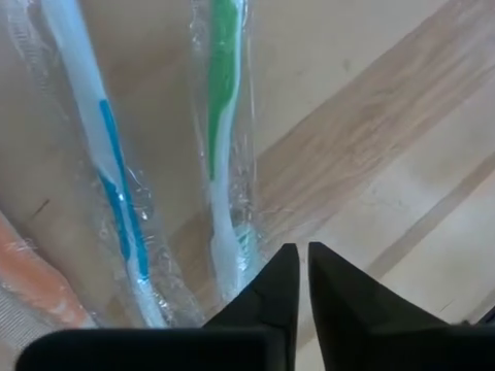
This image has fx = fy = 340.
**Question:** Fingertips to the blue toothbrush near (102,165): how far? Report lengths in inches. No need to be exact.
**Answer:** It's 3 in.

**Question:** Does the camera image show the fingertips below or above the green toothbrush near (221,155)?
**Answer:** The fingertips appear below the green toothbrush near (221,155) in the camera image.

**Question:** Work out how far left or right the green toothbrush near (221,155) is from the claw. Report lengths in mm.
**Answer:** Roughly 28 mm left.

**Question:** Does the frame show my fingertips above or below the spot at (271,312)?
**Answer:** The fingertips appear above the spot at (271,312) in the frame.

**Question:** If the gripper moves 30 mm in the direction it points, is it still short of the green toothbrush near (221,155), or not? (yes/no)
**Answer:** No

